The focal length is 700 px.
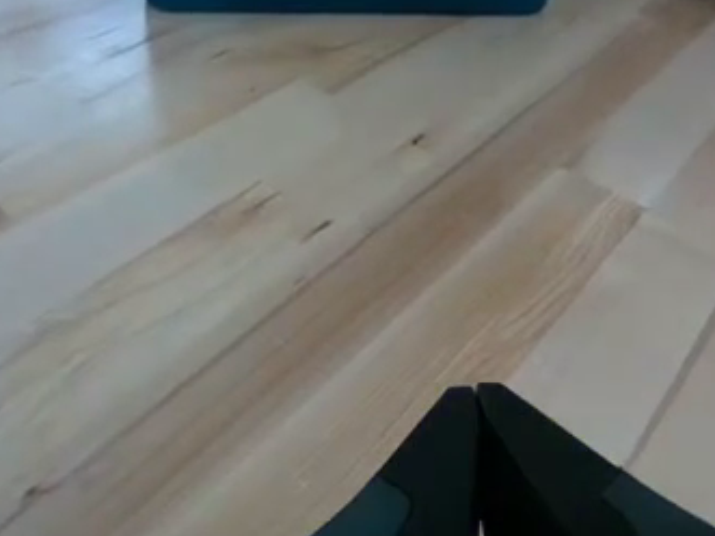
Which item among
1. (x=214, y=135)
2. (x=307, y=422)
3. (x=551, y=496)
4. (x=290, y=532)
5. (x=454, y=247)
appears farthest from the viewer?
(x=214, y=135)

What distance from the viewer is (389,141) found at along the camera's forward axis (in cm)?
31.9

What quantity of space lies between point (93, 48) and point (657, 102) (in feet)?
0.953

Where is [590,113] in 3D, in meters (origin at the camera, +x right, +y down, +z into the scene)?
(0.118, -0.078, 0.349)

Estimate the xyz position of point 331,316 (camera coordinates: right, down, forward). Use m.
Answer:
(-0.008, 0.017, 0.240)

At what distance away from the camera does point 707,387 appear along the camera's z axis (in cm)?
22.5

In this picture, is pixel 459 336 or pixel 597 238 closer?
pixel 459 336

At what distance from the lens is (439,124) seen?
0.333 meters

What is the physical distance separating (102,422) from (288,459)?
0.055 meters

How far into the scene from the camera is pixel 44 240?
0.259m

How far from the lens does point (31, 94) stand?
1.075 feet

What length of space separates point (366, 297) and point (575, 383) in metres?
0.077

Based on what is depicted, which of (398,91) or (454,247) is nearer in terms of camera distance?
(454,247)

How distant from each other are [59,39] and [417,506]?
1.196 feet

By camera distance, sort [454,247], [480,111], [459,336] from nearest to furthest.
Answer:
[459,336], [454,247], [480,111]

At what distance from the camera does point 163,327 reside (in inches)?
9.16

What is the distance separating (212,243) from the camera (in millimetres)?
263

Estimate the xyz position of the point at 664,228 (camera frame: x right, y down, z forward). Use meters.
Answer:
(0.129, -0.017, 0.285)

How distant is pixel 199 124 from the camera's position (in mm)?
320

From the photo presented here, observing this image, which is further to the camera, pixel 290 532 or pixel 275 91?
pixel 275 91

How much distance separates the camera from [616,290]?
25.6 cm

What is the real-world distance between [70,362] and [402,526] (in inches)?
7.22
